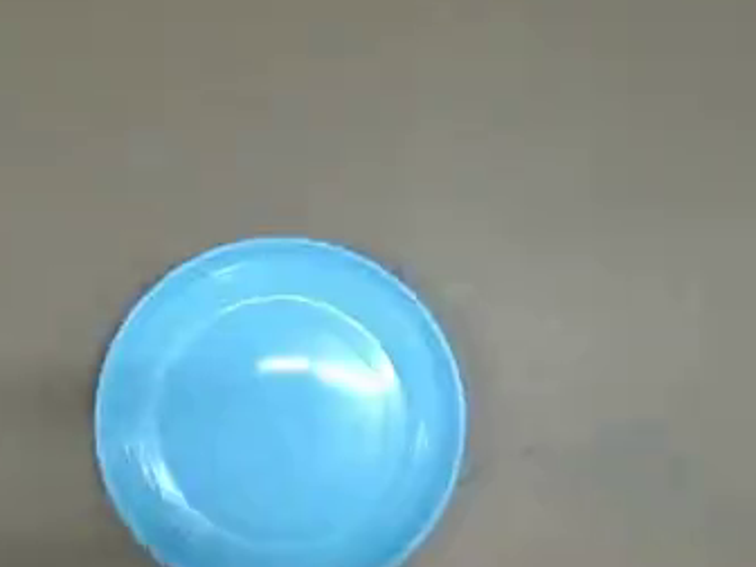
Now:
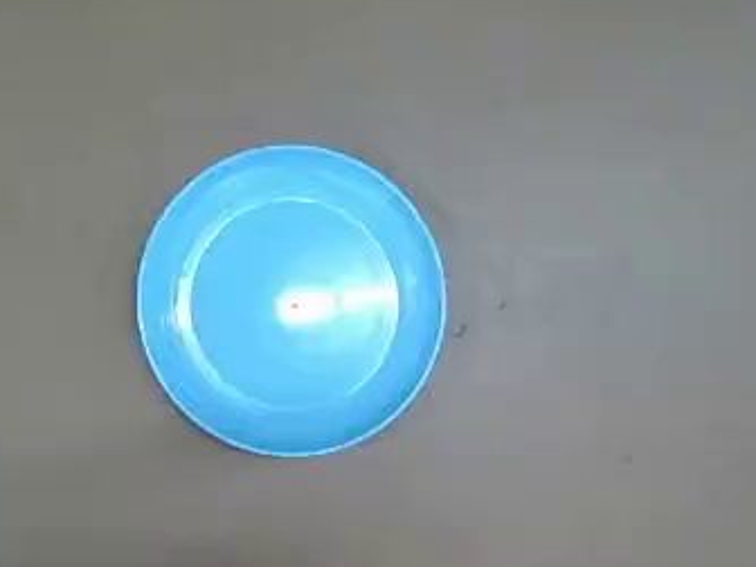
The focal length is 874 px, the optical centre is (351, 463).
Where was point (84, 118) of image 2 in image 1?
[60, 168]
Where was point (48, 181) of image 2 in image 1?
[6, 236]
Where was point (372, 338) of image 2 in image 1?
[372, 469]
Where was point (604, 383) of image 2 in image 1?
[627, 554]
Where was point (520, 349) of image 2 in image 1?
[539, 505]
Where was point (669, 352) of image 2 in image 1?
[704, 527]
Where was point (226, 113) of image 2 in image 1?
[232, 187]
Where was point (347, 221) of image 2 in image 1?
[359, 334]
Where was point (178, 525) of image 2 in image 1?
out of view
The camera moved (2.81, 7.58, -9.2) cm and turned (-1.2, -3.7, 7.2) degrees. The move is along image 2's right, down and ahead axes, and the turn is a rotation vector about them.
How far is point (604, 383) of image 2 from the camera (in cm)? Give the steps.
In image 1: (627, 554)
Lens distortion: small
Corrected for the turn = (627, 554) rotated by (1.2, 3.7, -7.2) degrees = (698, 498)
Parallax in y = 498 - 383 = 115 px
Pixels from centre = 498 - 463 = 35 px
Depth = (focal length * move down - pixels from centre * move ahead) / parallax = (874 * 7.58 - 35 * (-9.2)) / 115 = (6624.92 - (-322)) / 115 = 6946.92 / 115 = 60.4 cm
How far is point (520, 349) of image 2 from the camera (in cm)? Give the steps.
In image 1: (539, 505)
Lens distortion: small
Corrected for the turn = (539, 505) rotated by (1.2, 3.7, -7.2) degrees = (601, 459)
Parallax in y = 459 - 349 = 110 px
Pixels from centre = 459 - 463 = -4 px
Depth = (focal length * move down - pixels from centre * move ahead) / parallax = (874 * 7.58 - (-4) * (-9.2)) / 110 = (6624.92 - 36.8) / 110 = 6588.12 / 110 = 59.9 cm
